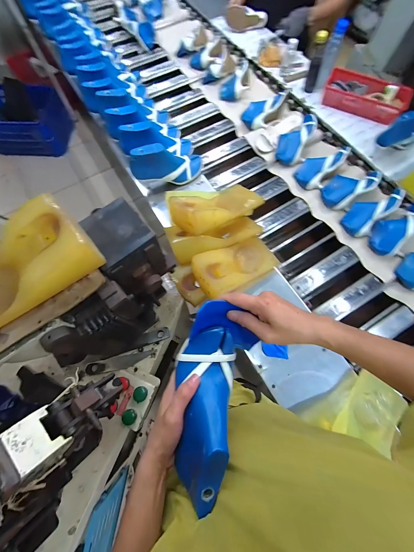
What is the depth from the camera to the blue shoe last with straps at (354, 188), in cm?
87.1
